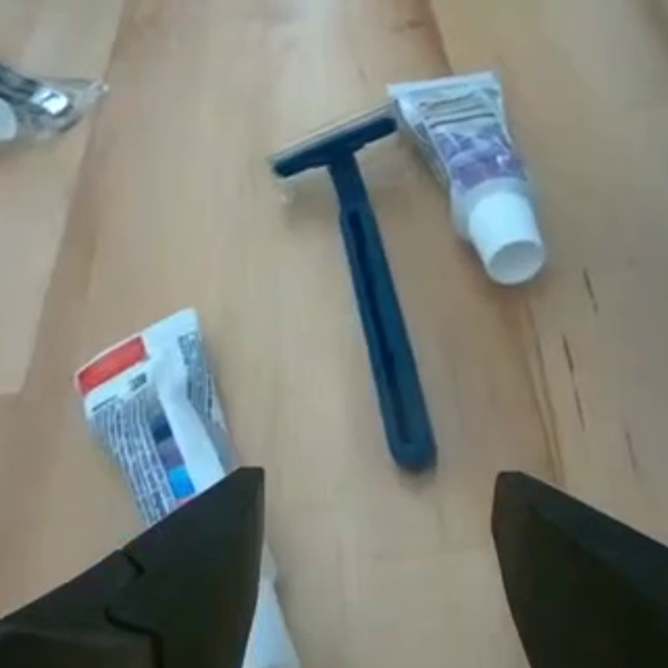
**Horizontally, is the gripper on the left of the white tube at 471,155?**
Yep

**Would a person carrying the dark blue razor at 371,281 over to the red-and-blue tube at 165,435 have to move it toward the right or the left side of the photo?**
Left

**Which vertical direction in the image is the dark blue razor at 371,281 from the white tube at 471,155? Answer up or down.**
Down

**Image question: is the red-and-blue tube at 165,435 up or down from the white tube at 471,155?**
Down

